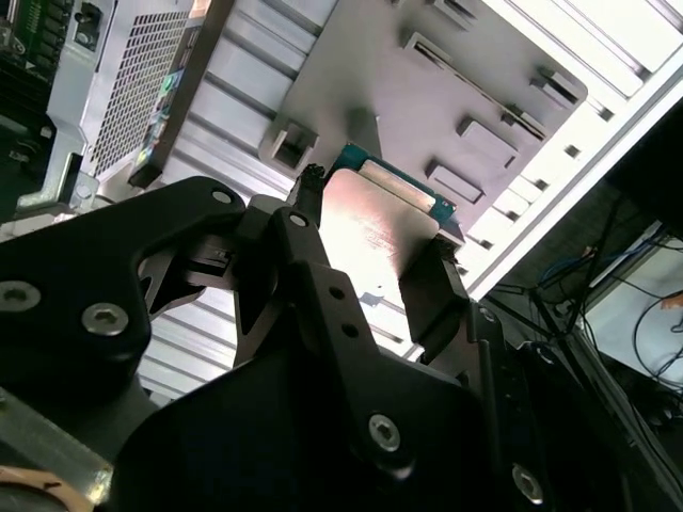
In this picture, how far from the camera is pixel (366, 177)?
13.7 centimetres

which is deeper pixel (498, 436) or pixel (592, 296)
pixel (592, 296)

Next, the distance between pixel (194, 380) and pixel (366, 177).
51.5 centimetres

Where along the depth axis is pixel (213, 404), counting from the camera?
6.3 centimetres

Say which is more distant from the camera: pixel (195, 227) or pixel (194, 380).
pixel (194, 380)

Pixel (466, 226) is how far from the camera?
42.7 centimetres

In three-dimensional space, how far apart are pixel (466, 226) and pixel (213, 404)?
39.6 centimetres

